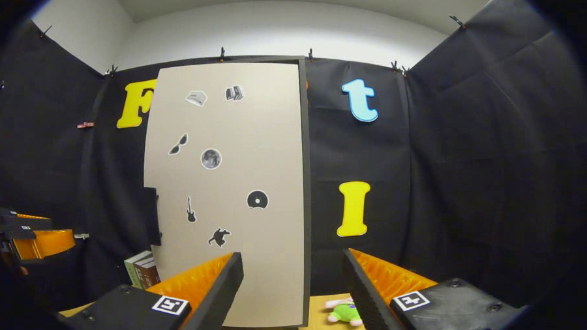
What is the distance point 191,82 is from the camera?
1.433 feet

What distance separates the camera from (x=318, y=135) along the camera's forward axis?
3.585 feet

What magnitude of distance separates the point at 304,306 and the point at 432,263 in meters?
0.607

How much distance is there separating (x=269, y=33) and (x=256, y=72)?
986 mm

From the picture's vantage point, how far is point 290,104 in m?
0.462

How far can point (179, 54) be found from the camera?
984 mm

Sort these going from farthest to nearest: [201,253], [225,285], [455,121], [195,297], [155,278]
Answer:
[455,121], [155,278], [201,253], [225,285], [195,297]

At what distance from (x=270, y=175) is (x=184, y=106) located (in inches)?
10.99

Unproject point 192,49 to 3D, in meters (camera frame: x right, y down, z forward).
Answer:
(-0.633, -0.824, 1.005)

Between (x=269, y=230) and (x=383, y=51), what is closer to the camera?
(x=269, y=230)

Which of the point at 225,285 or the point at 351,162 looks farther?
the point at 351,162

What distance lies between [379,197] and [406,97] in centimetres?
67.9

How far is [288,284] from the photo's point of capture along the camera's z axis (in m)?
0.427

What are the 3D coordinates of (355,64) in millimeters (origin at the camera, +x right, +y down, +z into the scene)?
(377, -674, 1065)

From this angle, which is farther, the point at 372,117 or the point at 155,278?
the point at 372,117

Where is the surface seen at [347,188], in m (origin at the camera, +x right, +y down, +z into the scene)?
(0.290, 0.144, 1.074)

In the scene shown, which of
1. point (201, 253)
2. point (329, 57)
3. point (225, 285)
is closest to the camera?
point (225, 285)

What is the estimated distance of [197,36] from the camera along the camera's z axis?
1.015 meters

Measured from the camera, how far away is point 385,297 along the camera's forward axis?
3.00 inches

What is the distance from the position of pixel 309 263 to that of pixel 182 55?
4.518 feet

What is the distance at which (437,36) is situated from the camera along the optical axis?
124.7 cm

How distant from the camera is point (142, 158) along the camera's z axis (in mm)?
890

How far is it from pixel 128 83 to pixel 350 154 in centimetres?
140.2
